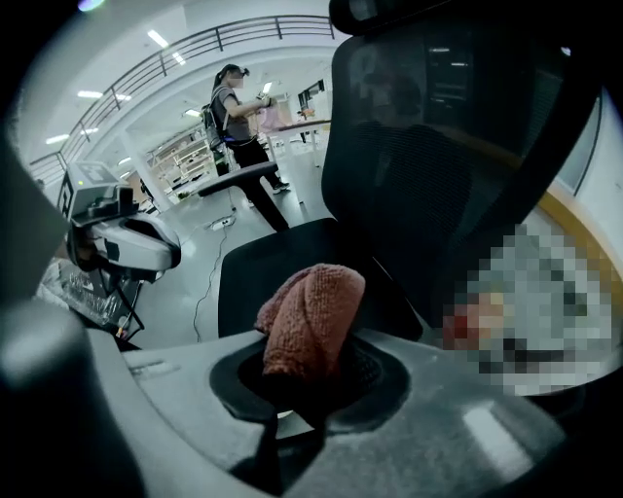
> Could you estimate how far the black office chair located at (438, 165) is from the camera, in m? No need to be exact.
0.14 metres
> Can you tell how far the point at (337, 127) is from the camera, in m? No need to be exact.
0.31 metres
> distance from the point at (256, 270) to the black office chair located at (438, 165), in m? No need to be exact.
0.48 metres
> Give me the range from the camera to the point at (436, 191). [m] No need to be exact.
0.16 metres
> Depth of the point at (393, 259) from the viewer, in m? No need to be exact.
0.28 metres
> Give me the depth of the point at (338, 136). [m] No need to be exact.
0.31 metres
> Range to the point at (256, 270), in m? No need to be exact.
0.43 metres
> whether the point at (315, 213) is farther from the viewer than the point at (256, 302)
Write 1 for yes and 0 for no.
1
